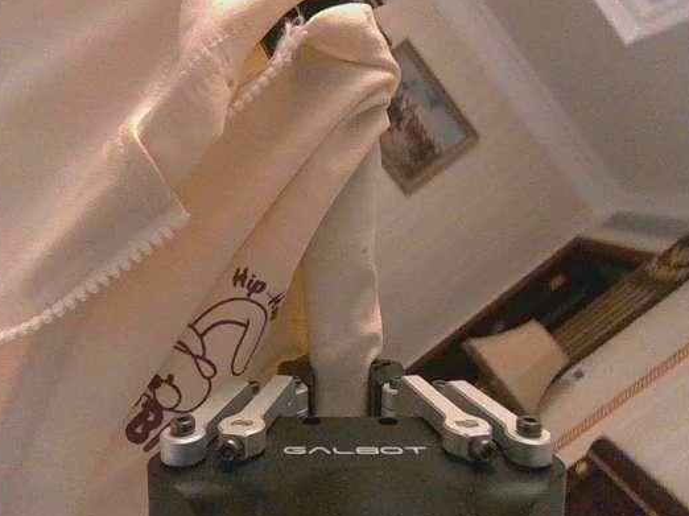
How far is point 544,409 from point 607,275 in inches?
49.90

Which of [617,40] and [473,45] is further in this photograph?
[473,45]

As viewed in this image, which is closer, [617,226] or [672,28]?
[672,28]

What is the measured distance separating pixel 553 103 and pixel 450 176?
32.48 inches

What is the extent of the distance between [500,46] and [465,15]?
315mm

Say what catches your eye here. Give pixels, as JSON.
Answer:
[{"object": "fabric", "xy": [94, 159]}]

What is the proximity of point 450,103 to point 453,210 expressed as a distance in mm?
717

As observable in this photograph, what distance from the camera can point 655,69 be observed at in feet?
8.197

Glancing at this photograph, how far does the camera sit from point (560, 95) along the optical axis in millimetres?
3392

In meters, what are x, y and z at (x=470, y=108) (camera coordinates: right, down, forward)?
(0.840, -1.002, 3.510)

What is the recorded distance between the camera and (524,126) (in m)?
3.556

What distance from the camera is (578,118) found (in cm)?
340.7

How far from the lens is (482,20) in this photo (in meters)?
3.422

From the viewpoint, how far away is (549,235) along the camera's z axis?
3.692 m

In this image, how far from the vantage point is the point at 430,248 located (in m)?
3.647

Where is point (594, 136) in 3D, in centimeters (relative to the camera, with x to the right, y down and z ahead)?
(160.7, -78.4, 341.2)

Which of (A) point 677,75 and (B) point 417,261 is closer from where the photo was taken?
(A) point 677,75

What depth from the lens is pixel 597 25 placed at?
8.590ft
